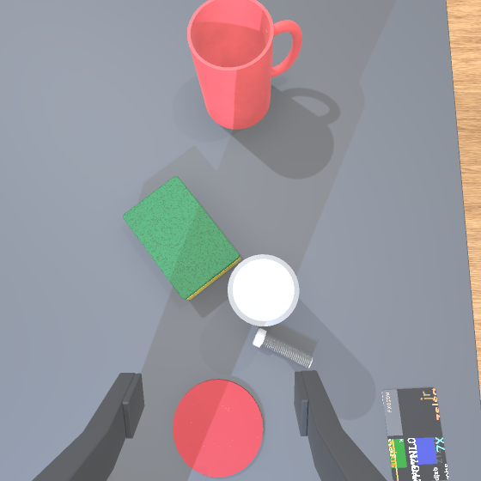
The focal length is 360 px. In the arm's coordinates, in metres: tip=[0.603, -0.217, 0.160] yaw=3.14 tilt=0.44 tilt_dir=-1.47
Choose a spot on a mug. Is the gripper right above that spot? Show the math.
Mug: pixel (236, 45)
Spot straight below the gripper: (245, 335)
Gap right in the image ~ -0.004 m
Gap up in the image ~ 0.314 m
Image right, in the arm's axes = (cos(yaw), sin(yaw)) = (cos(3.14), sin(3.14)) = (-1.000, 0.002)
Image up, in the arm's axes = (-sin(yaw), cos(yaw)) = (-0.002, -1.000)
Move = gap right * image right + gap up * image up = -0.004 * (-1.000, 0.002) + 0.314 * (-0.002, -1.000) = (0.003, -0.314) m
Goal = tip + move = (0.603, -0.217) + (0.003, -0.314) = (0.606, -0.531) m
Length of the move = sqrt(0.003**2 + (-0.314)**2) = 0.314 m
Lined up (within 0.02 m)? 0.314 >= 0.02, so no
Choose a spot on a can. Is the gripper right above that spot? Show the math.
Can: pixel (263, 290)
Spot straight below the gripper: (245, 335)
Gap right in the image ~ 0.019 m
Gap up in the image ~ 0.042 m
Image right, in the arm's axes = (cos(yaw), sin(yaw)) = (cos(3.14), sin(3.14)) = (-1.000, 0.002)
Image up, in the arm's axes = (-sin(yaw), cos(yaw)) = (-0.002, -1.000)
Move = gap right * image right + gap up * image up = 0.019 * (-1.000, 0.002) + 0.042 * (-0.002, -1.000) = (-0.019, -0.042) m
Goal = tip + move = (0.603, -0.217) + (-0.019, -0.042) = (0.584, -0.259) m
Length of the move = sqrt((-0.019)**2 + (-0.042)**2) = 0.046 m
Lined up (within 0.02 m)? 0.046 >= 0.02, so no
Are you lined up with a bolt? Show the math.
Bolt: pixel (281, 348)
Spot straight below the gripper: (245, 335)
Gap right in the image ~ 0.037 m
Gap up in the image ~ -0.012 m
Image right, in the arm's axes = (cos(yaw), sin(yaw)) = (cos(3.14), sin(3.14)) = (-1.000, 0.002)
Image up, in the arm's axes = (-sin(yaw), cos(yaw)) = (-0.002, -1.000)
Move = gap right * image right + gap up * image up = 0.037 * (-1.000, 0.002) + (-0.012) * (-0.002, -1.000) = (-0.037, 0.012) m
Goal = tip + move = (0.603, -0.217) + (-0.037, 0.012) = (0.566, -0.205) m
Length of the move = sqrt((-0.037)**2 + 0.012**2) = 0.039 m
Lined up (within 0.02 m)? 0.039 >= 0.02, so no
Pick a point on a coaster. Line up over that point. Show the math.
Coaster: pixel (217, 428)
Spot straight below the gripper: (245, 335)
Gap right in the image ~ -0.030 m
Gap up in the image ~ -0.092 m
Image right, in the arm's axes = (cos(yaw), sin(yaw)) = (cos(3.14), sin(3.14)) = (-1.000, 0.002)
Image up, in the arm's axes = (-sin(yaw), cos(yaw)) = (-0.002, -1.000)
Move = gap right * image right + gap up * image up = -0.030 * (-1.000, 0.002) + (-0.092) * (-0.002, -1.000) = (0.030, 0.092) m
Goal = tip + move = (0.603, -0.217) + (0.030, 0.092) = (0.633, -0.125) m
Length of the move = sqrt(0.030**2 + 0.092**2) = 0.097 m
Lined up before the move (within 0.02 m)? 0.097 >= 0.02, so no
